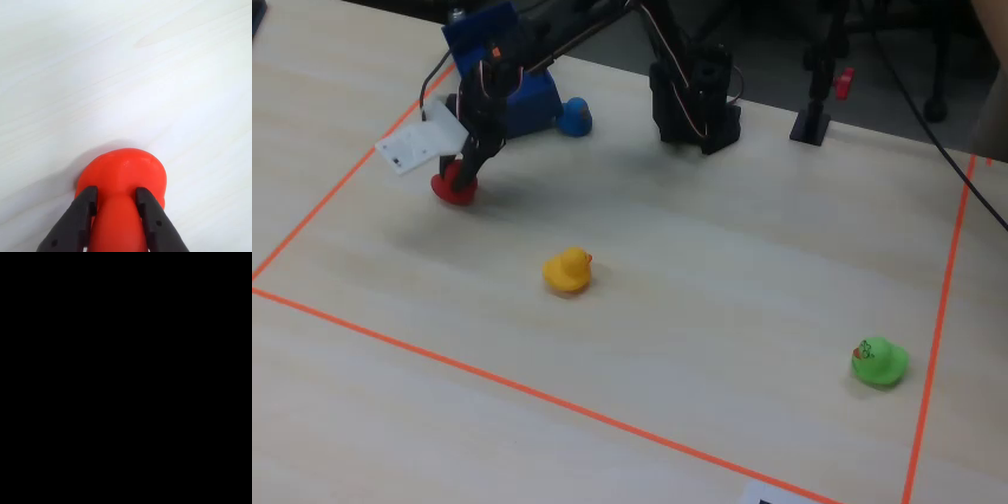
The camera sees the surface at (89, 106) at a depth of 0.147 meters.
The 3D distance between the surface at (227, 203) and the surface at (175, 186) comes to 0.054 meters.
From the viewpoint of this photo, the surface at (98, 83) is 0.152 meters away.
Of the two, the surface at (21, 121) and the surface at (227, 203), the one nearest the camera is the surface at (21, 121).
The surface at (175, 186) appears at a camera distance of 0.162 meters.
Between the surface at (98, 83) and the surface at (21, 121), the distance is 0.068 meters.
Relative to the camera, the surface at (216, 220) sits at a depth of 0.169 meters.
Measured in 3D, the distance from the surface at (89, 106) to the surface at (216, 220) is 0.150 meters.
